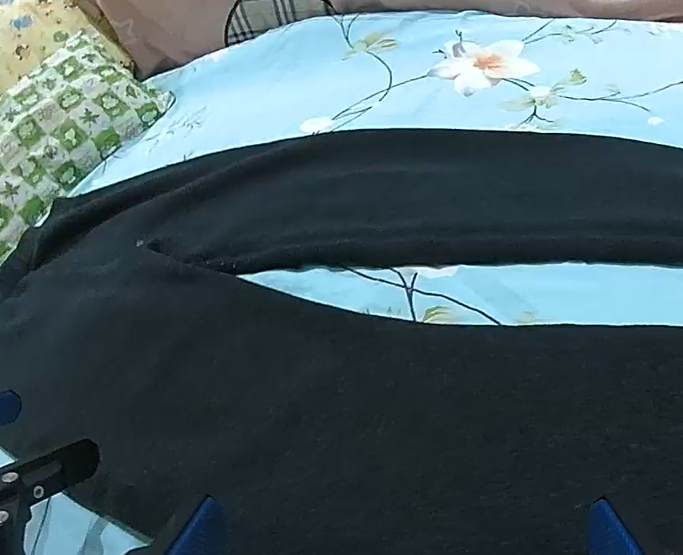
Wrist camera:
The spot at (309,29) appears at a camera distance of fifty-five centimetres.
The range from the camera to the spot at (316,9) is fifty-seven centimetres.
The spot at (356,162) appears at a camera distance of thirty-three centimetres.
